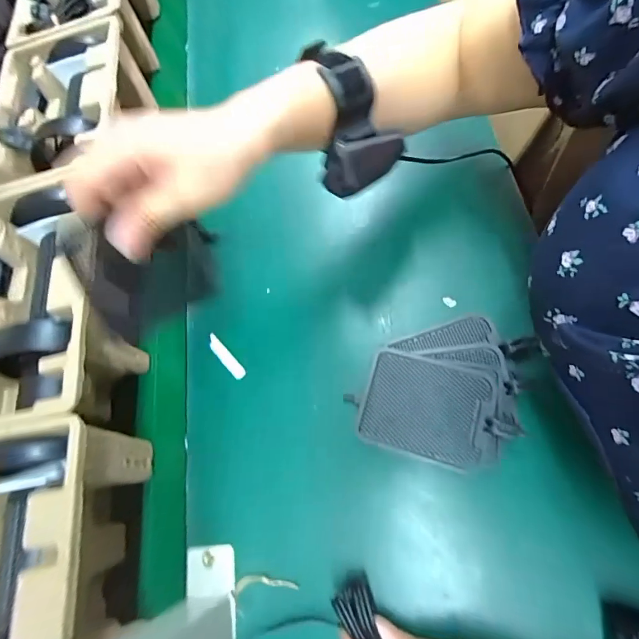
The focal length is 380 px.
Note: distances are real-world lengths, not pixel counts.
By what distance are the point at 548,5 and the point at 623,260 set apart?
0.149 metres

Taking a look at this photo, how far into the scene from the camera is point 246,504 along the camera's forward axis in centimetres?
33.2

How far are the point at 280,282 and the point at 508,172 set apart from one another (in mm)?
254

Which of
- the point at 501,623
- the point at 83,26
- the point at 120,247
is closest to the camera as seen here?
the point at 120,247

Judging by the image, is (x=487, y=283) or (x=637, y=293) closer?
(x=637, y=293)

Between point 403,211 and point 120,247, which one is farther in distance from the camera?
point 403,211

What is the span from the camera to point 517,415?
0.297 metres

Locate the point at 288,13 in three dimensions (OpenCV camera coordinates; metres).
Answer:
(-0.058, -0.568, 0.705)

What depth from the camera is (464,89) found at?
0.298m

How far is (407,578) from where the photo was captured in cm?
27.9

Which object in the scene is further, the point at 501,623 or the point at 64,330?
the point at 64,330

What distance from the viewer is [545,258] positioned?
21.3 cm

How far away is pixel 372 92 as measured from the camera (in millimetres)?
267

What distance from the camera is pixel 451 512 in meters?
0.289

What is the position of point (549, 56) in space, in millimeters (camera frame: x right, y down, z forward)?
(132, -151, 218)

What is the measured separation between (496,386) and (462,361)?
32 millimetres

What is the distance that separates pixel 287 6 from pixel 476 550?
876mm

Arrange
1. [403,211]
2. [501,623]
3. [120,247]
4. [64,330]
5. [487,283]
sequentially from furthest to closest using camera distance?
[403,211] → [487,283] → [64,330] → [501,623] → [120,247]

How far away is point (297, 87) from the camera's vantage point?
25.0cm

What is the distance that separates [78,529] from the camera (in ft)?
0.800

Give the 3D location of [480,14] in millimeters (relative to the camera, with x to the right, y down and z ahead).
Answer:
(115, -217, 271)

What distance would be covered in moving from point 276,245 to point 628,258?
299 millimetres

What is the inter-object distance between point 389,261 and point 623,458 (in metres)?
0.253
